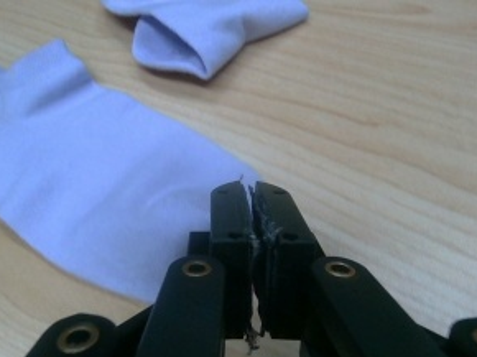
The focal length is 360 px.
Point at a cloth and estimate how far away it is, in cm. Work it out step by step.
Position in the image: (94, 175)
Edge pixels: (25, 238), (120, 94)
Span in pixels = √((120 - 25)² + (238 - 94)²) = 173 px
Actual span ≈ 8.3 cm
Distance from the camera = focal length · actual span / span in pixels = 360 · 8.3 / 173 = 17.3 cm
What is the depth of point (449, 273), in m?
0.129
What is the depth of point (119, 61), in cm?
19.9
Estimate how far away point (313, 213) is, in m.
0.145
